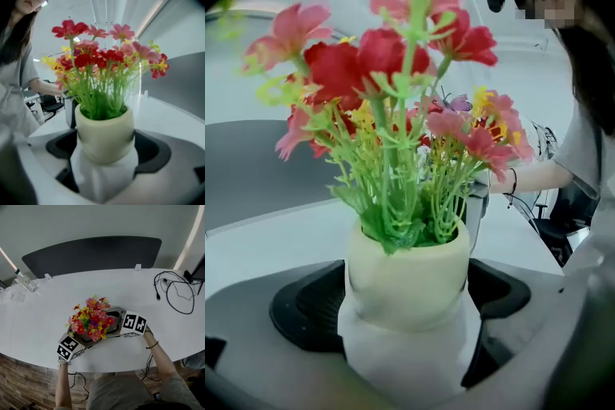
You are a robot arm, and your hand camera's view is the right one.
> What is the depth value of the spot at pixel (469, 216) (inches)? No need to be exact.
Around 5 inches
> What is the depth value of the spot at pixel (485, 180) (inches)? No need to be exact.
Around 6 inches
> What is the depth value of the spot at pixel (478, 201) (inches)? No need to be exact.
Around 6 inches
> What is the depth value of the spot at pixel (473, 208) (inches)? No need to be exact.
Around 6 inches
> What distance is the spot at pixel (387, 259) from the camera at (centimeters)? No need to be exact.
Around 6 centimeters
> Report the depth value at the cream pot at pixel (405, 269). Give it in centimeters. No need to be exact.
Around 6 centimeters
